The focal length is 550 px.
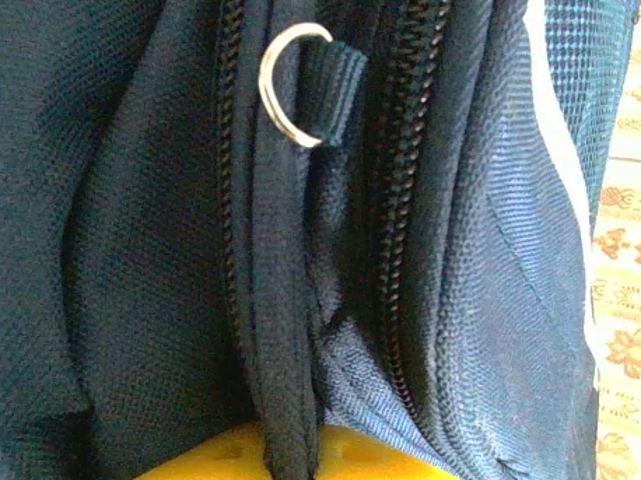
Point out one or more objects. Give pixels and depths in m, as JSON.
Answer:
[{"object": "backpack", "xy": [81, 196], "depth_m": 0.075}]

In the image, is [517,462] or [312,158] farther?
[517,462]

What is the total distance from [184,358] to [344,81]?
4.6cm

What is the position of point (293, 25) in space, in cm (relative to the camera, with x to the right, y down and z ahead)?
(-0.3, -2.5, 6.4)

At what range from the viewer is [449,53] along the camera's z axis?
64 mm

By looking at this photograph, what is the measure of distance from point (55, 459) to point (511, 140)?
0.082 meters

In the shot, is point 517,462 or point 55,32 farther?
point 517,462

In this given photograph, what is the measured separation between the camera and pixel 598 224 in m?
0.803

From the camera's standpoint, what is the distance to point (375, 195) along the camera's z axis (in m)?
0.071

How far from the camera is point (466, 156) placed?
6.8cm

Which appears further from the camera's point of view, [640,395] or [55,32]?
[640,395]

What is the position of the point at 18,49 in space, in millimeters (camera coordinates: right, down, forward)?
(-39, -25, 68)

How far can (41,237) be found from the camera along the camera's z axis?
74mm

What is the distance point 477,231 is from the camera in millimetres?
71

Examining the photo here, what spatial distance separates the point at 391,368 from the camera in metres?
0.077

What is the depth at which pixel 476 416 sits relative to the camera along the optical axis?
83mm

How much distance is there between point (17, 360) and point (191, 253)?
3.0cm

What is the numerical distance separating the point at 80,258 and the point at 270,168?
0.033 metres
